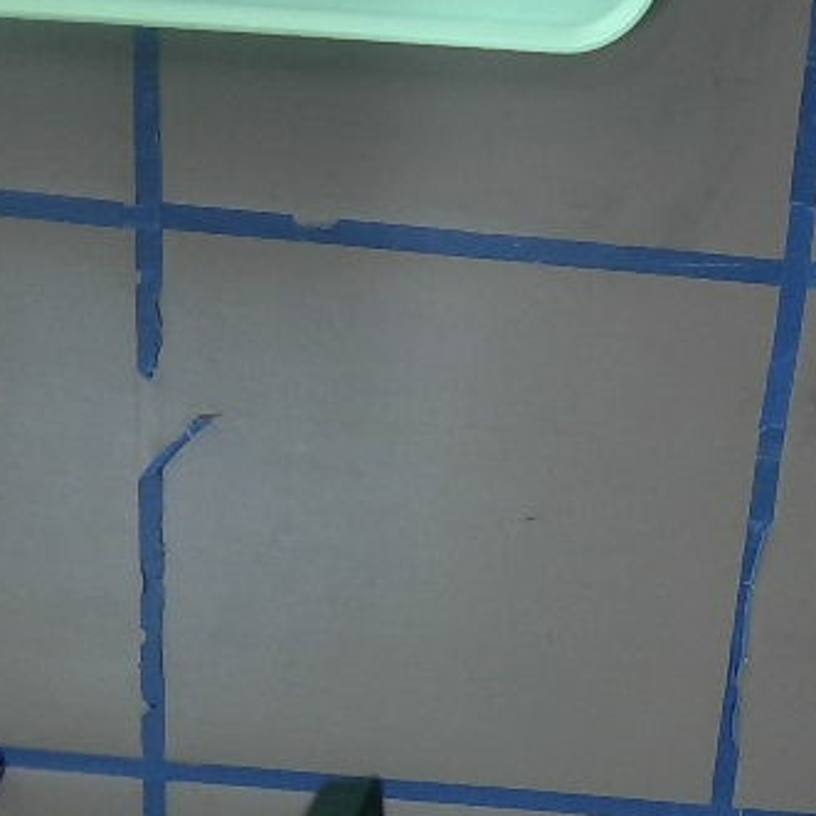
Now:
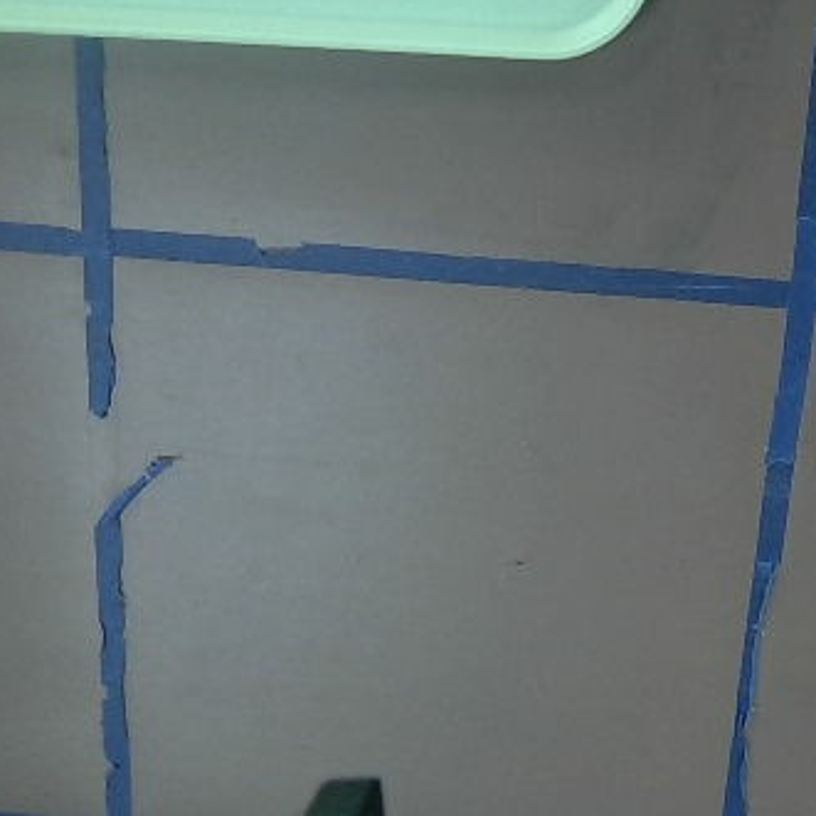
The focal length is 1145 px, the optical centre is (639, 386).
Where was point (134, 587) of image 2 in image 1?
[173, 538]
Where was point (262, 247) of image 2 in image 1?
[300, 223]
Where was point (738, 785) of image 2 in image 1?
[730, 732]
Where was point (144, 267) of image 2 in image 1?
[191, 239]
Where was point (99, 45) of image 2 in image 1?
[154, 34]
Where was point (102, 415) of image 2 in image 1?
[148, 376]
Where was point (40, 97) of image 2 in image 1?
[101, 82]
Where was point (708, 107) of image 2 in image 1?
[710, 99]
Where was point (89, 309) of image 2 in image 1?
[139, 277]
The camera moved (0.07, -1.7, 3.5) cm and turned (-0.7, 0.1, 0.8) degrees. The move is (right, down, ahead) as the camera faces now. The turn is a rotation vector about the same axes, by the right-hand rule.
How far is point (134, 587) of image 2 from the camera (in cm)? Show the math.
In image 1: (173, 538)
Lens distortion: small
Without the rotation = (173, 538) rotated by (0.7, -0.1, -0.8) degrees = (173, 530)
Parallax in y = 530 − 587 = -57 px
Pixels from centre = 530 − 386 = 144 px
Depth = (focal length × move down − pixels from centre × move ahead) / parallax = (1145 × (-1.7) − 144 × 3.5) / (-57) = (-1946.5 − 504) / (-57) = -2450.5 / (-57) = 43.0 cm
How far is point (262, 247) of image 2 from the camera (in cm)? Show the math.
In image 1: (300, 223)
Lens distortion: small
Without the rotation = (300, 223) rotated by (0.7, -0.1, -0.8) degrees = (295, 213)
Parallax in y = 213 − 247 = -34 px
Pixels from centre = 213 − 386 = -173 px
Depth = (focal length × move down − pixels from centre × move ahead) / parallax = (1145 × (-1.7) − (-173) × 3.5) / (-34) = (-1946.5 − (-605.5)) / (-34) = -1341 / (-34) = 39.4 cm
